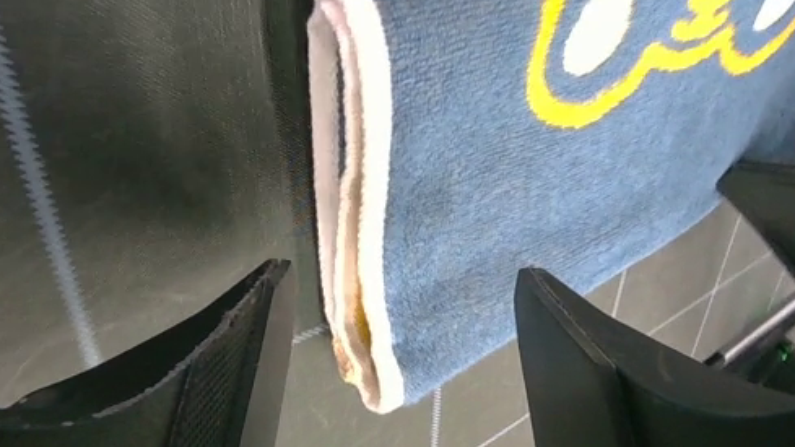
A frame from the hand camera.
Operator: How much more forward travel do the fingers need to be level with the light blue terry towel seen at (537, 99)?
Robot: approximately 0.044 meters
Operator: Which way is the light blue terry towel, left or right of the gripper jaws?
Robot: right
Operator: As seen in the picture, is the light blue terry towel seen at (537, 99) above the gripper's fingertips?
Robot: yes
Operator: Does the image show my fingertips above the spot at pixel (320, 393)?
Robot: yes
